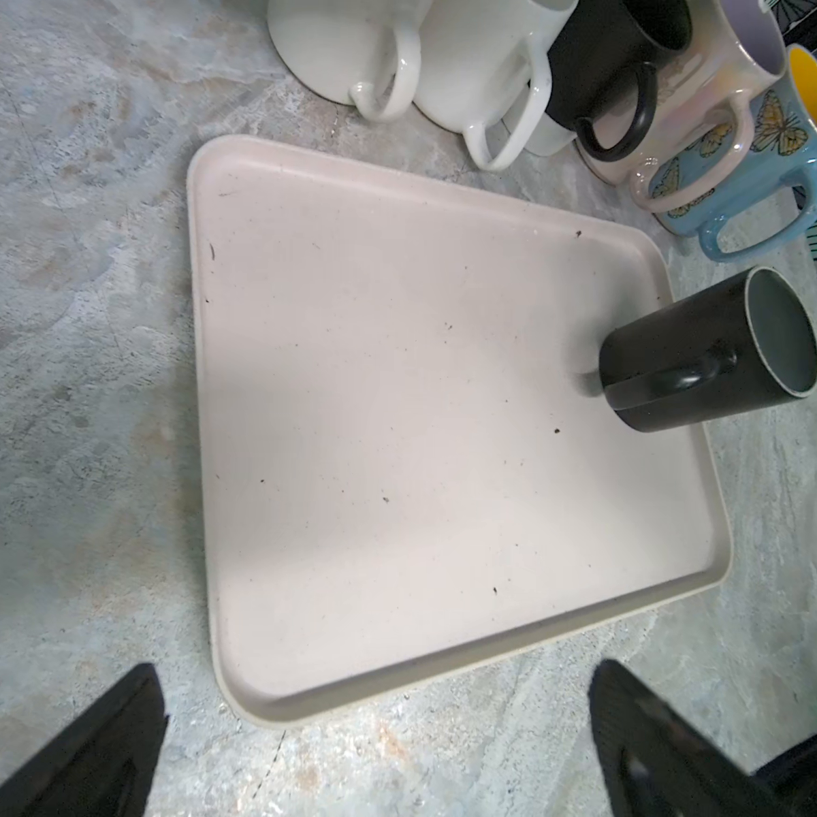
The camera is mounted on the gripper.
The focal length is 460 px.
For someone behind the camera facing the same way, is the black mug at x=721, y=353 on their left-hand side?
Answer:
No
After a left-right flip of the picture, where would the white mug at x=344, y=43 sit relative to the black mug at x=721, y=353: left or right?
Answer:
Right
